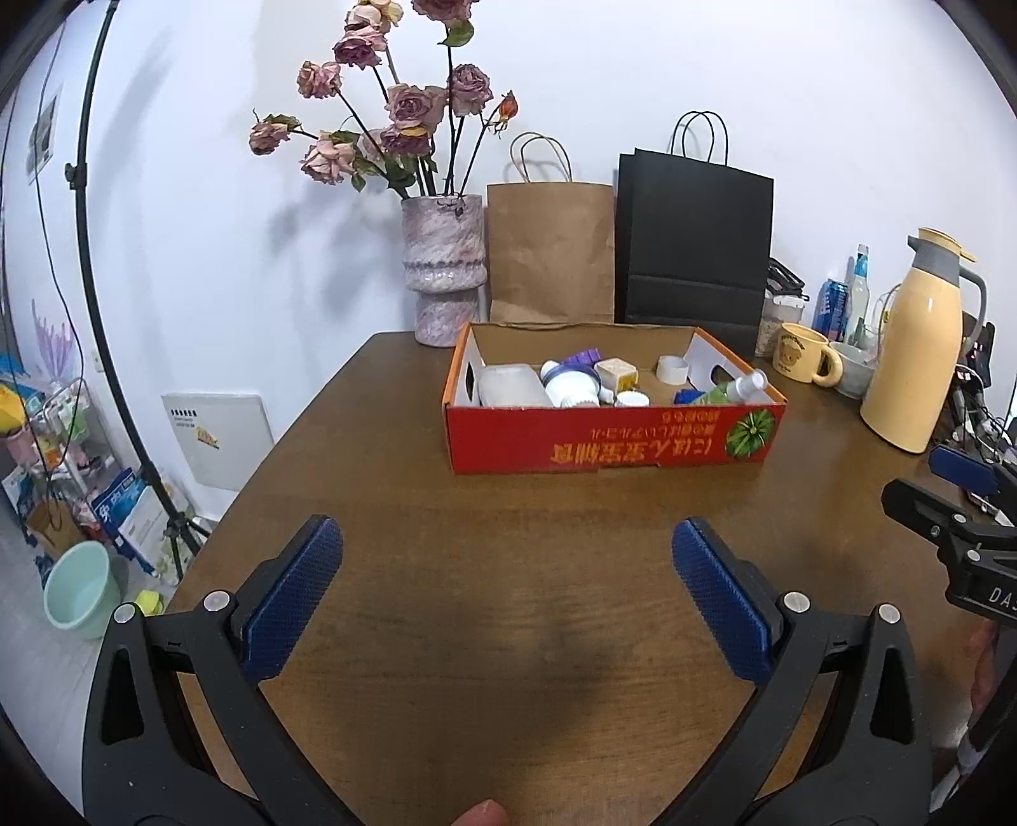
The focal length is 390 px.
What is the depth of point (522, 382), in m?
0.413
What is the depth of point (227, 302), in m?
0.679
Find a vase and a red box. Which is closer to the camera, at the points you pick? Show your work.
Vase: pixel (443, 230), depth ~ 51.0 cm
Red box: pixel (489, 440), depth ~ 31.9 cm
Depths: 31.9 < 51.0
Closer: red box
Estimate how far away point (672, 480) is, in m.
0.329
